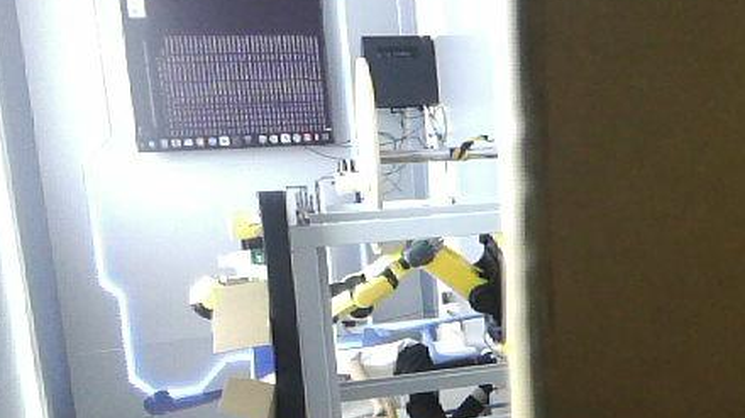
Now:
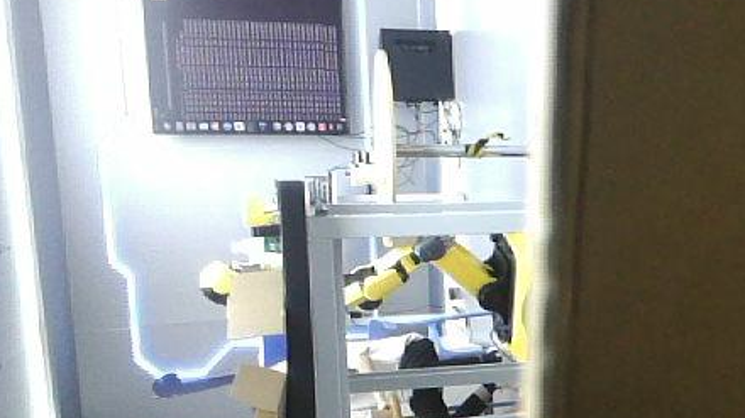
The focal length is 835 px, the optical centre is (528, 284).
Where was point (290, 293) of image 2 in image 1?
[274, 304]
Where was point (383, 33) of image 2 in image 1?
[364, 40]
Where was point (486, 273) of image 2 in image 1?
[477, 275]
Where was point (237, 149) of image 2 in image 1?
[223, 164]
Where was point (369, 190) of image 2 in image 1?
[358, 198]
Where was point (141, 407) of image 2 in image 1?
out of view
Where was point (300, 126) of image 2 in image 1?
[285, 137]
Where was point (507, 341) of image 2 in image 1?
[500, 342]
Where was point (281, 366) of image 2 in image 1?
[270, 377]
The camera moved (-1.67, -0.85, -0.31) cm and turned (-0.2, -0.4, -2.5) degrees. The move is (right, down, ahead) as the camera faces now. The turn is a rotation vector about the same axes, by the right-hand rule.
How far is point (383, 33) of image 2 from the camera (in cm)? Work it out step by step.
Same point in image 1: (364, 40)
Lens distortion: small
Without the rotation = (364, 40) rotated by (0.2, 0.4, 2.5) degrees = (381, 30)
Parallax in y = 30 - 33 = -3 px, too small to triangulate
Depth by eye ≈ 521.7 cm
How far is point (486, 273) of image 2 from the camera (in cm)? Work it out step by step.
Same point in image 1: (477, 275)
Lens distortion: small
Without the rotation = (477, 275) rotated by (0.2, 0.4, 2.5) degrees = (483, 270)
Parallax in x = 483 - 486 = -3 px, too small to triangulate
Depth by eye ≈ 348.1 cm
